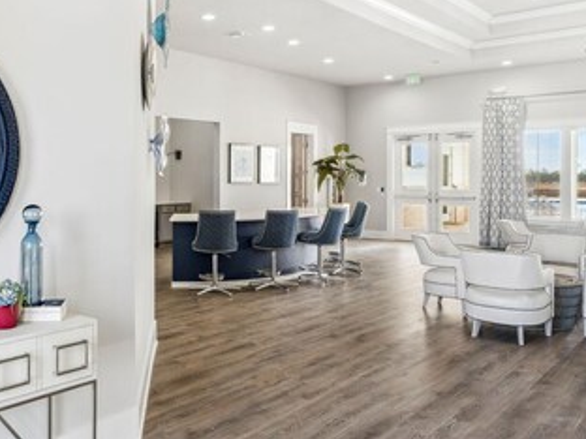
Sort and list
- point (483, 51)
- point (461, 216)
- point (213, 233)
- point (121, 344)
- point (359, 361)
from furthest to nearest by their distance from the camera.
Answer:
point (461, 216) → point (483, 51) → point (213, 233) → point (359, 361) → point (121, 344)

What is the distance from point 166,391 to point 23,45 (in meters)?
2.27

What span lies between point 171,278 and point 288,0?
3.68 metres

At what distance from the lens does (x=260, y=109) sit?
34.8 ft

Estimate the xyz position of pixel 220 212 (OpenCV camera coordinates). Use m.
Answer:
(-0.81, -0.08, 6.18)

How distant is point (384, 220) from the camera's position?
41.5 feet

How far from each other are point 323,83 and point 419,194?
119 inches

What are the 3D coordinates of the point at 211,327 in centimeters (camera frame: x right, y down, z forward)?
(-75, 96, 516)

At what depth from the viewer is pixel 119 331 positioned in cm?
276

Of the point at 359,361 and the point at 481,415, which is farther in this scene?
the point at 359,361

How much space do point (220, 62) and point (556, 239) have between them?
5.64 meters

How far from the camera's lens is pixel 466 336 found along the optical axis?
5.25m

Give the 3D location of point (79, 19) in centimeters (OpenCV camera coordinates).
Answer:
(-100, -94, 251)

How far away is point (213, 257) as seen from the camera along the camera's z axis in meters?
6.68

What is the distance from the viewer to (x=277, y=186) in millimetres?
11132

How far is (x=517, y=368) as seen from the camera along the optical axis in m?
4.48

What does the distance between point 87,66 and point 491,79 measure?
10.0m

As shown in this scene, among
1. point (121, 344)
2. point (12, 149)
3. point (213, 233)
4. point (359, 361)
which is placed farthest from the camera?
point (213, 233)

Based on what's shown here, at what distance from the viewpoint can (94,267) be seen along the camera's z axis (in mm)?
2652

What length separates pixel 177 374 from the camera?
3.92 meters

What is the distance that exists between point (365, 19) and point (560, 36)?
349cm

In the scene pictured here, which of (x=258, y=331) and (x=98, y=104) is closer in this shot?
(x=98, y=104)
